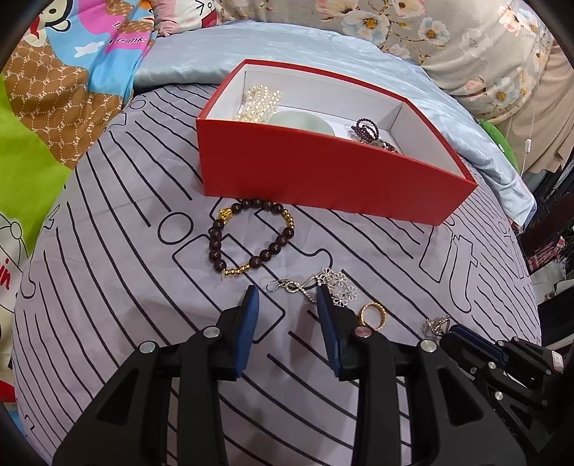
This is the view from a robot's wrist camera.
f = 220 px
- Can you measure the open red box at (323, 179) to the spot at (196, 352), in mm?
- Roughly 126 mm.
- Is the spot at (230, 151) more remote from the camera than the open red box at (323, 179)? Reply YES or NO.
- NO
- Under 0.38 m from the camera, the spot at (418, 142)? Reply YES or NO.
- YES
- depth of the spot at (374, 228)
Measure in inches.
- The depth is 6.8 in.
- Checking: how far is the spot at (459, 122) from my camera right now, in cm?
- 42.1 cm from the camera.
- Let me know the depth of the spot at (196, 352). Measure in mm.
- Somewhere near 64 mm.
